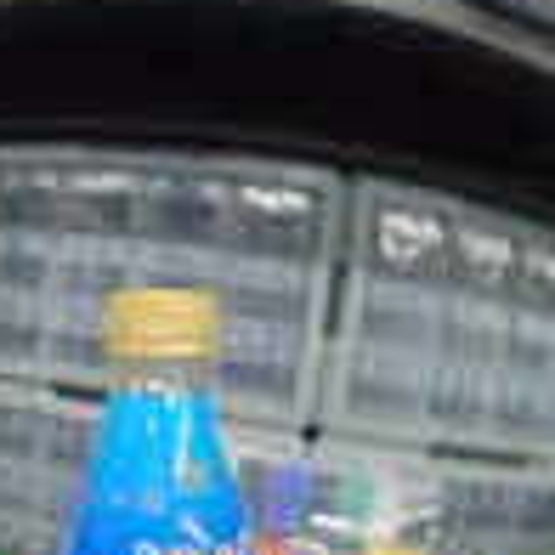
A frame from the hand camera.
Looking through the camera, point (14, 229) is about 34.9cm away.
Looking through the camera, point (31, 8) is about 25.0cm away.
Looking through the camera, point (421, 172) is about 48.9cm away.
